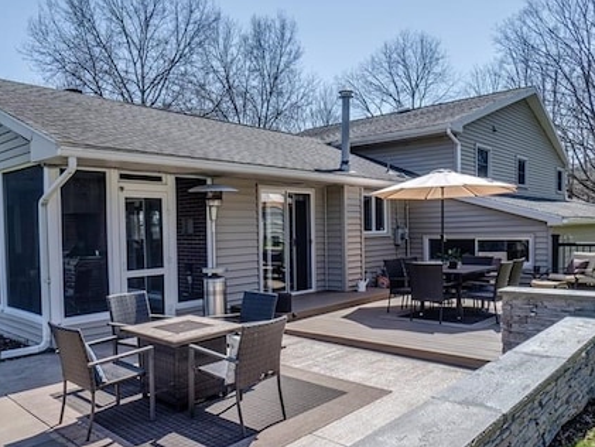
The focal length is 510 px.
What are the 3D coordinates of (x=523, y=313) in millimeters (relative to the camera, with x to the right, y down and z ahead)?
(2303, 927, 5358)

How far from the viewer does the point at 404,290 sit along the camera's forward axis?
27.3 ft

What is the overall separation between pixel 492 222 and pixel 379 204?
8.16 ft

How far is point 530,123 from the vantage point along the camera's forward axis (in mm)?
17194

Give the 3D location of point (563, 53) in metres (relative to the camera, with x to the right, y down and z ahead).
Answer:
(12.93, -8.29, 26.53)

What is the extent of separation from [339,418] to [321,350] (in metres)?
2.31

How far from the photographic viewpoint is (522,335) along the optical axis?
5356 millimetres

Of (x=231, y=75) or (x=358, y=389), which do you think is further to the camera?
(x=231, y=75)

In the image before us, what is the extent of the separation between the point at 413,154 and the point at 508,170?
363 centimetres

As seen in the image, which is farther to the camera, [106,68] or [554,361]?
[106,68]

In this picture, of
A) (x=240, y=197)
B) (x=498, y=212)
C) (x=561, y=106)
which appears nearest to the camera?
(x=240, y=197)

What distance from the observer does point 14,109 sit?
648 centimetres

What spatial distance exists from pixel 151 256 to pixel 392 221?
6651 millimetres

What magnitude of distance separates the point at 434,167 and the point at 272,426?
435 inches

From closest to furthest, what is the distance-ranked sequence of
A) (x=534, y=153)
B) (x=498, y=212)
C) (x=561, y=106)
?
(x=498, y=212) → (x=534, y=153) → (x=561, y=106)

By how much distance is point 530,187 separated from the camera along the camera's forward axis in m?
17.5

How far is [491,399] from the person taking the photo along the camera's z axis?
287cm

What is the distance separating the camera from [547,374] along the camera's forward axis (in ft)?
11.1

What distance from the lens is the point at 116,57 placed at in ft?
70.8

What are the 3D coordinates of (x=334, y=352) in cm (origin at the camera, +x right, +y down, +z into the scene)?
(44, 159, 620)

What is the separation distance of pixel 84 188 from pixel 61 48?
57.0 feet

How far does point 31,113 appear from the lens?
6.55m

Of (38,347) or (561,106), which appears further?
(561,106)
